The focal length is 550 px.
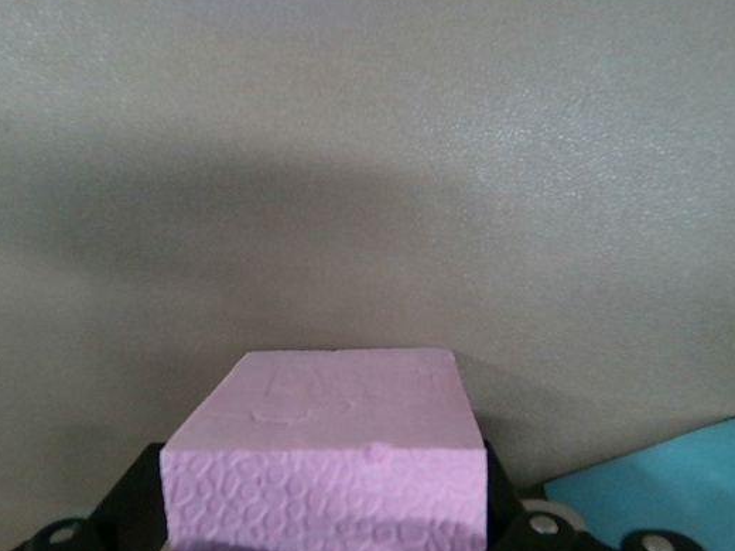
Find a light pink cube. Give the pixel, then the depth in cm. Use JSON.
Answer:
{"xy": [324, 466], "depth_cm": 9.9}

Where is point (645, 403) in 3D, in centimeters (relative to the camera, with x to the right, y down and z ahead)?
(8.1, 3.7, 16.1)

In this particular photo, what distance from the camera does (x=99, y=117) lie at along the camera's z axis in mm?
150

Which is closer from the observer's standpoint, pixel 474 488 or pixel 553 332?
pixel 474 488

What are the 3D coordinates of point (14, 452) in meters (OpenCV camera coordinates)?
(-0.110, 0.055, 0.168)

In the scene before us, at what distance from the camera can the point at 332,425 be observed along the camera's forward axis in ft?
0.358

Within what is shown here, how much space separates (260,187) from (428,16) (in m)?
0.065

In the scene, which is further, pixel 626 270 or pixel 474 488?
pixel 626 270

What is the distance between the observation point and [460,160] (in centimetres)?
15.0

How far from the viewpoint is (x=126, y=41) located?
0.147 meters

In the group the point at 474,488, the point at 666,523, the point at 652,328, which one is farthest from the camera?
the point at 652,328

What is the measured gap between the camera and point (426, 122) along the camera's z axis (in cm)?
14.8

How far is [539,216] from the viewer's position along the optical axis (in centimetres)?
15.2

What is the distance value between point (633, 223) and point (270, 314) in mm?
105

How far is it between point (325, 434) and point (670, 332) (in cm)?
10.8

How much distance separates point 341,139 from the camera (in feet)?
0.491

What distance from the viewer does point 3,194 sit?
155 mm

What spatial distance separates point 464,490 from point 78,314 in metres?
0.123
